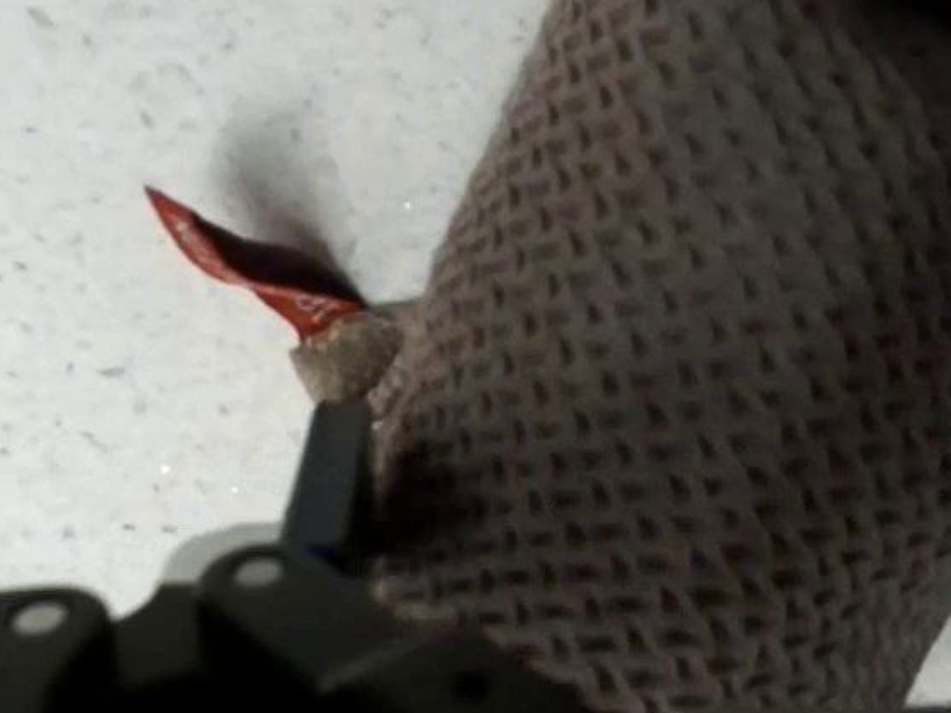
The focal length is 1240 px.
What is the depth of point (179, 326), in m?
0.208
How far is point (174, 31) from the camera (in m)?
0.182
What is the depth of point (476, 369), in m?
0.140
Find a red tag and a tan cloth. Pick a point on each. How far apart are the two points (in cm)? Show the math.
Red tag: at (286, 277), depth: about 20.3 cm
Tan cloth: at (844, 167), depth: about 12.7 cm
Gap in the image plane: about 7.0 cm
Depth gap = 20.3 - 12.7 = 7.6 cm
Distance = sqrt(gap in the image plane^2 + depth gap^2) = sqrt(7.0^2 + 7.6^2) = 10.3 cm
